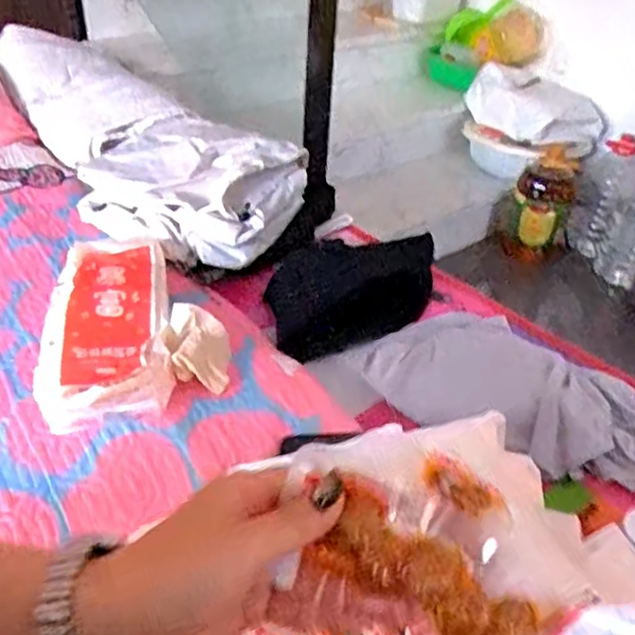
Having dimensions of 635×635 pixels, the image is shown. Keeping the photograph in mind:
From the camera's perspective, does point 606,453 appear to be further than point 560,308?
No

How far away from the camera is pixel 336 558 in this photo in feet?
0.933

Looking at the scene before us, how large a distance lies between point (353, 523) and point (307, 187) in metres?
0.788

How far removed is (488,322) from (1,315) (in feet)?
2.019

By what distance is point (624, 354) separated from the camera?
1710 millimetres

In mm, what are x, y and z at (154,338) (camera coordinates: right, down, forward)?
(-178, 23, 711)

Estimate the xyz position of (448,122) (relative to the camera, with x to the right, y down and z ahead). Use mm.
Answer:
(392, -581, 1935)

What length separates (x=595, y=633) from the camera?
254 mm

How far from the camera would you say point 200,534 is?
0.923 feet

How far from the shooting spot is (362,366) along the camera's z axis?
78.8cm

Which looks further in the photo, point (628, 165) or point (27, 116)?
point (628, 165)

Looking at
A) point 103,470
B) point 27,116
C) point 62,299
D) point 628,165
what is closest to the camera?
point 103,470

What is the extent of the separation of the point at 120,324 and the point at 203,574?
0.497 meters

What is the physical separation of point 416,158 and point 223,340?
1.399m

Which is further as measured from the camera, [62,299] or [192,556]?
[62,299]

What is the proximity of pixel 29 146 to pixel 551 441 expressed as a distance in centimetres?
96.9

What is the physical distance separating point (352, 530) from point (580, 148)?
5.289 feet

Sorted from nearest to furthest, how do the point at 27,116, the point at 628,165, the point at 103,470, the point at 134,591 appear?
the point at 134,591
the point at 103,470
the point at 27,116
the point at 628,165

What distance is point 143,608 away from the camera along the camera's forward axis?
0.269 metres

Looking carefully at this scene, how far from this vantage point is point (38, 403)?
0.677 meters

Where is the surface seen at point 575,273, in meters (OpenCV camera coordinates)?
(0.690, -0.118, 1.734)

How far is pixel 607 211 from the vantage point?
168.5cm

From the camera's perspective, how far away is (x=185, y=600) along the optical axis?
27.3 cm
